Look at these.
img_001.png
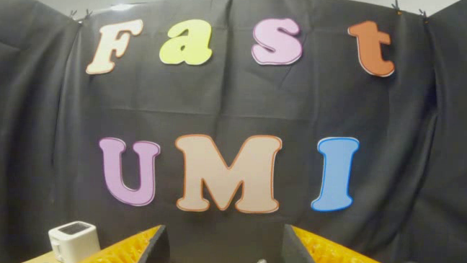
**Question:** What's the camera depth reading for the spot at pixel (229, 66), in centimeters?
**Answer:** 82.8 cm.

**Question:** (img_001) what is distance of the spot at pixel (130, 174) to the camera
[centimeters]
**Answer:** 82.5 cm.

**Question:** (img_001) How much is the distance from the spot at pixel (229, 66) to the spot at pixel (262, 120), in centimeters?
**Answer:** 26.0 cm.

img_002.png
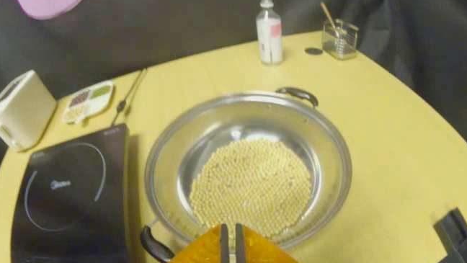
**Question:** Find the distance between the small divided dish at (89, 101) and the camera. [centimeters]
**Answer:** 56.7 cm.

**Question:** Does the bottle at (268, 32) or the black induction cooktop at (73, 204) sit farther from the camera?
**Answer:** The bottle.

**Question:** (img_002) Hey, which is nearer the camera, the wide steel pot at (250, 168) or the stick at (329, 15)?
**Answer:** The wide steel pot.

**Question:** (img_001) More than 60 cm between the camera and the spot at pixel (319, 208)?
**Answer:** Yes.

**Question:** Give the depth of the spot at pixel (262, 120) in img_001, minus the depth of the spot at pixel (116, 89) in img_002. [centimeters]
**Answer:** 16.6 cm.

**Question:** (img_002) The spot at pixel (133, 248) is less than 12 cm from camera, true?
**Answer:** No.

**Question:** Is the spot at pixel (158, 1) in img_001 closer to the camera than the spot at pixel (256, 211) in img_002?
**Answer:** No.

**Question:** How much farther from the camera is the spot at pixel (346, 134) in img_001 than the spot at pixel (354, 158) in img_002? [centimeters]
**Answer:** 40.5 cm.

